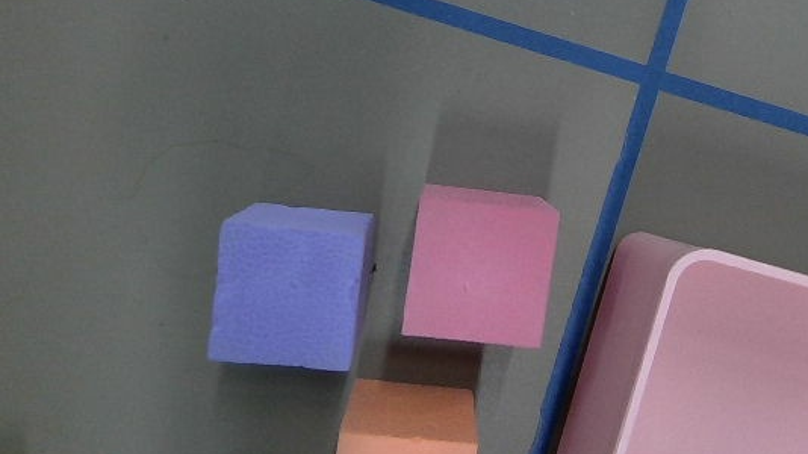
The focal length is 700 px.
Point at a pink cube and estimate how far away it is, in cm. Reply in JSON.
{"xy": [481, 261], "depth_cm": 29.4}
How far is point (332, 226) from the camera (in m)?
0.304
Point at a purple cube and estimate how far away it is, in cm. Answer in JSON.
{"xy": [294, 265], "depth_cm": 28.9}
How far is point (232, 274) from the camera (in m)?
0.287
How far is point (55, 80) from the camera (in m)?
0.336
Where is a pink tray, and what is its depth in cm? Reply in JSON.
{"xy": [748, 386], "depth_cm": 36.1}
